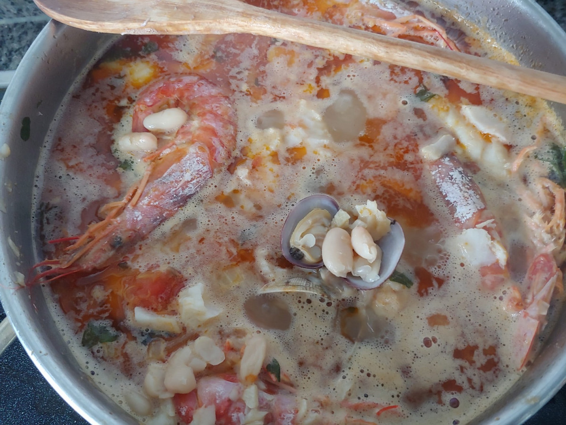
### gripper aperture needed for the white bean @ column 337, row 252 (mm)?
Approximately 12 mm.

### Let's figure out how wide the pink shrimp @ column 159, row 173 is. (Unit: mm)
The pink shrimp @ column 159, row 173: about 37 mm.

### Estimate the actual length of the purple-edged clam shell @ column 332, row 207. (Unit: mm)
Looks like 49 mm.

### wondering how long the open clam is
(Unit: mm)
49 mm or so.

